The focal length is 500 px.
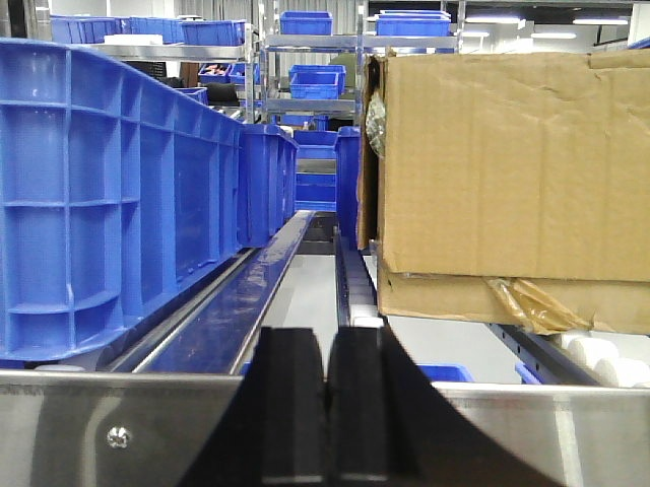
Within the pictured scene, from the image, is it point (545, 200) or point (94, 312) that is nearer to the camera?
point (94, 312)

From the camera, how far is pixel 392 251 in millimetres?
366

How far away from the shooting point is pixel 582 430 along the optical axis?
217 mm

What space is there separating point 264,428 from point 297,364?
0.065 ft

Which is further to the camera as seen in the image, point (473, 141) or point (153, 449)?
point (473, 141)

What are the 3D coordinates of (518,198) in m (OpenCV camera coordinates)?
(0.134, -0.022, 0.352)

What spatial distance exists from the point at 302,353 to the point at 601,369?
28.2 cm

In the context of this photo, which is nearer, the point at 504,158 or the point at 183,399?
the point at 183,399

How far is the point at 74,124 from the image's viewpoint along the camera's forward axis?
256 millimetres

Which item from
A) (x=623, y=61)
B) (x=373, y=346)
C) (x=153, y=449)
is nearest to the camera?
(x=373, y=346)

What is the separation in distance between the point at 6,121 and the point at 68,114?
0.028m

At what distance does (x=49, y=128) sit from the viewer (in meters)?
0.248

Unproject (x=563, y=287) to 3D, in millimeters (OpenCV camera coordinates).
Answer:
(166, 41, 357)

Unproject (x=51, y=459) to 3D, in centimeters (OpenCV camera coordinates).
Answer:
(-9.7, 8.0, 17.6)

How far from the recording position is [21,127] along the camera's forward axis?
245mm

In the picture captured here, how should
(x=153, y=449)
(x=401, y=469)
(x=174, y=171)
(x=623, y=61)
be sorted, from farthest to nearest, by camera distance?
(x=174, y=171)
(x=623, y=61)
(x=153, y=449)
(x=401, y=469)

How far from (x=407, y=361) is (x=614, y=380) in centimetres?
26.3

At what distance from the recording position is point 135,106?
309 millimetres

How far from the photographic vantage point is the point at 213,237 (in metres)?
0.520

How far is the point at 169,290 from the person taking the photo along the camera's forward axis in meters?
0.385

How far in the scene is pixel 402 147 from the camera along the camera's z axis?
1.177 feet

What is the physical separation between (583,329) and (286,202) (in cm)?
62.4

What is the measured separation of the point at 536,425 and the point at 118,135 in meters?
0.260
